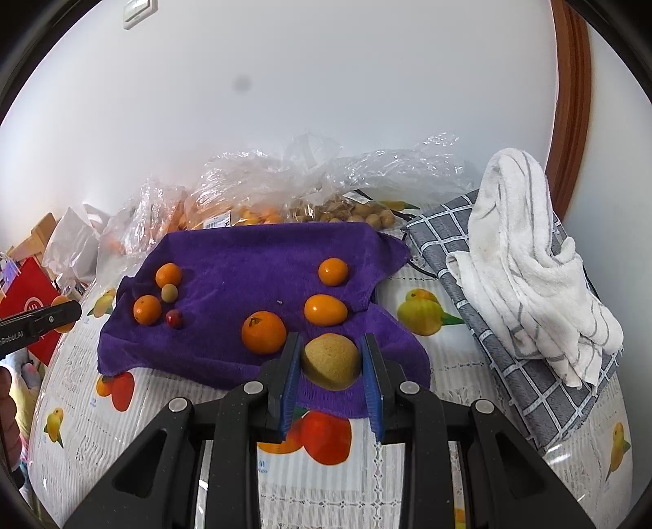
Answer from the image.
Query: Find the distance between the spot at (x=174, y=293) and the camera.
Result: approximately 280 mm
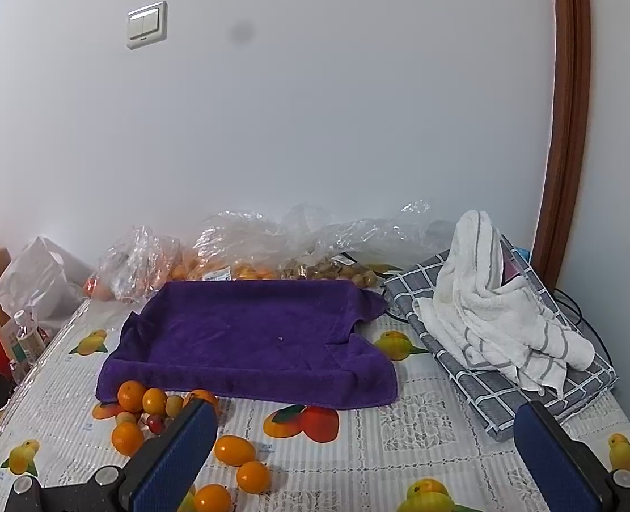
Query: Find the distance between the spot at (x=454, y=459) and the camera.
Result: approximately 282 mm
